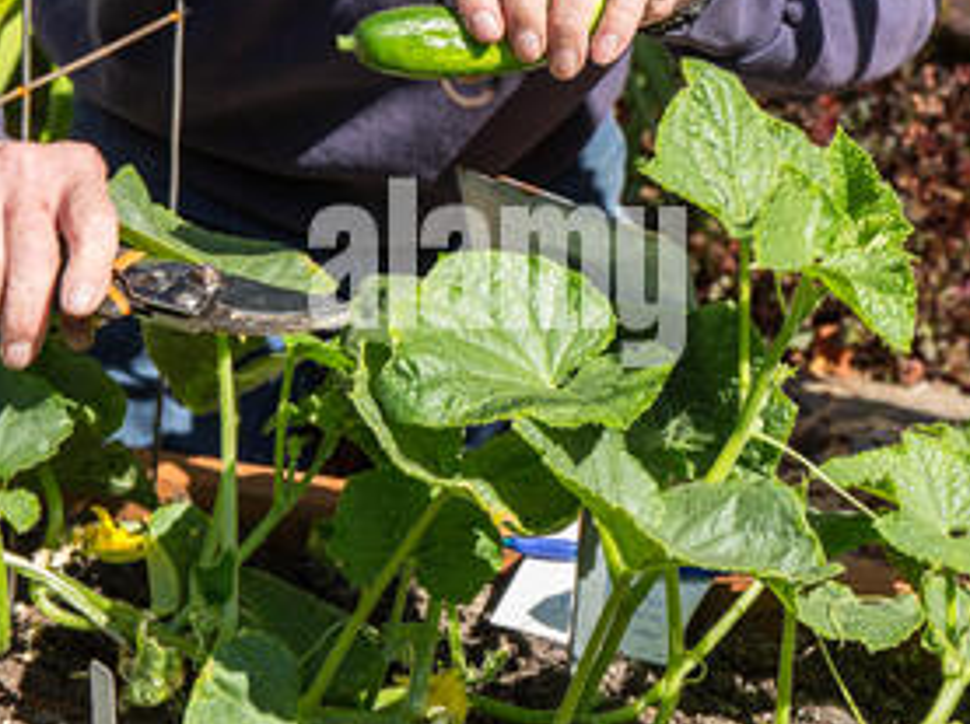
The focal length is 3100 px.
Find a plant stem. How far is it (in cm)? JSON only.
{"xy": [229, 487], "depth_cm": 136.3}
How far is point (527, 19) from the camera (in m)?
1.325
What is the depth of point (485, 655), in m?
1.509
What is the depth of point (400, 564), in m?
1.350
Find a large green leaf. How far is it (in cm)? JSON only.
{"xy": [681, 512], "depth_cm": 122.1}
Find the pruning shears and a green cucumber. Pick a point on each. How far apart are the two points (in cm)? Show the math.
Pruning shears: pixel (197, 302), depth ≈ 131.0 cm
Green cucumber: pixel (435, 43), depth ≈ 131.8 cm
Difference in the image plane ≈ 14.9 cm
Depth difference = 131.8 − 131.0 = 0.8 cm
Straight-line distance = √(difference in the image plane² + depth difference²) = √(14.9² + 0.8²) = 14.9 cm
